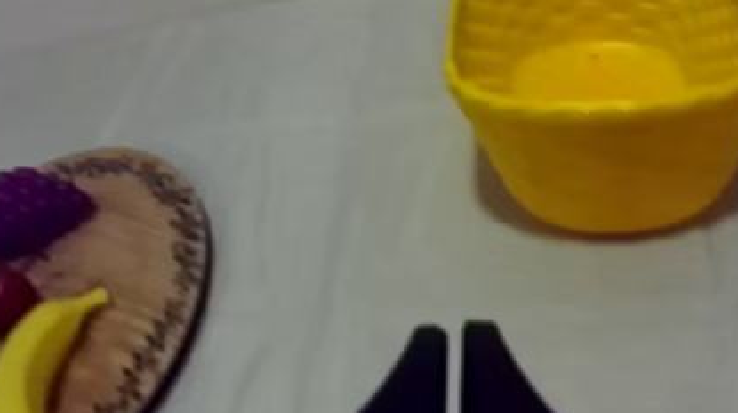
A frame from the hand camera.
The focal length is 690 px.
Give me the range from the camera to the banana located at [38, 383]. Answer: ~36.5 centimeters
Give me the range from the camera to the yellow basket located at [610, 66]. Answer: ~47.7 centimeters
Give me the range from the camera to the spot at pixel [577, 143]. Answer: ~31.4 centimeters
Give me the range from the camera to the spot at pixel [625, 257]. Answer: ~36.2 centimeters
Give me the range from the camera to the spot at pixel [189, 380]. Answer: ~37.3 centimeters
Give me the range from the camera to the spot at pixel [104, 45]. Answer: ~69.0 centimeters
